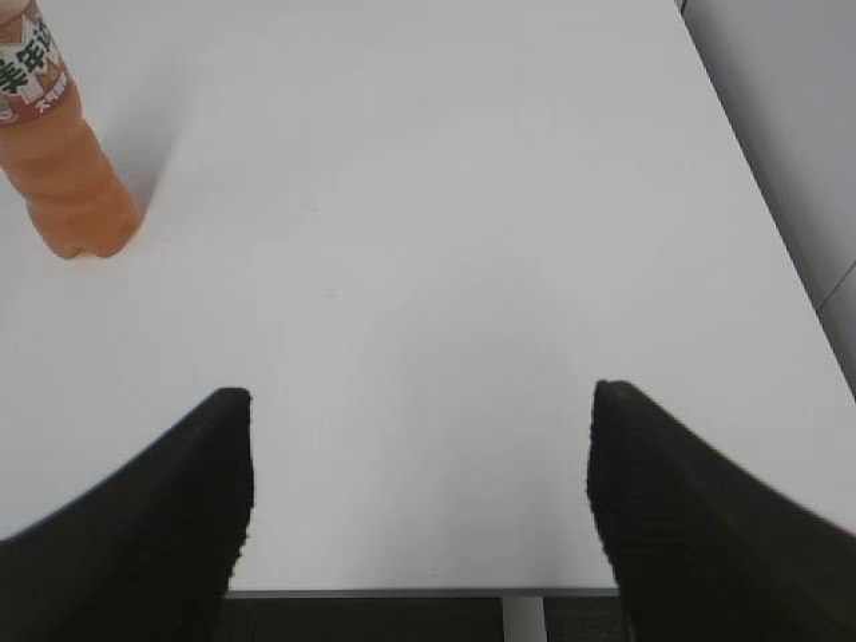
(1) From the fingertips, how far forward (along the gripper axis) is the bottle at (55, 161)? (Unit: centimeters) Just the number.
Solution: 29.6
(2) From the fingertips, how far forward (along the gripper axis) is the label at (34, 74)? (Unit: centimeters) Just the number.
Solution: 27.7
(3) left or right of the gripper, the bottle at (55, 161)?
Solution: left
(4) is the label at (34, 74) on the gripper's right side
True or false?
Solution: False.
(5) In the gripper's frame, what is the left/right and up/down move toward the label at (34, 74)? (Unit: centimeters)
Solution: left: 20.3 and up: 3.5
